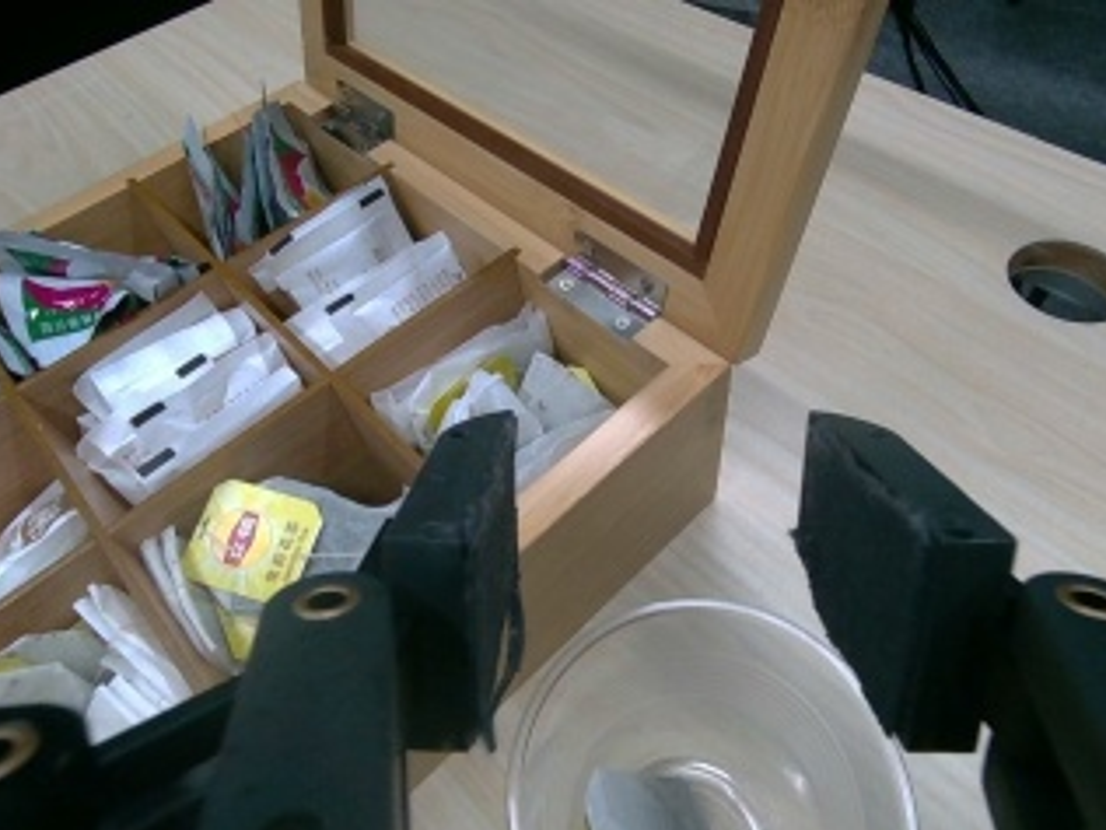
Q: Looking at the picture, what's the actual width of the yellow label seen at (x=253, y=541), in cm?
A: It's about 3.1 centimeters across.
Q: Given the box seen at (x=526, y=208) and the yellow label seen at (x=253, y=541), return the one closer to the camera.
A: The yellow label is closest.
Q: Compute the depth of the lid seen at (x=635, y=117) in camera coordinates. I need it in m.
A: About 0.408 meters.
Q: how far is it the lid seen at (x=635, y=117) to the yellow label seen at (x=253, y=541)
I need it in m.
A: Straight line: 0.306 meters.
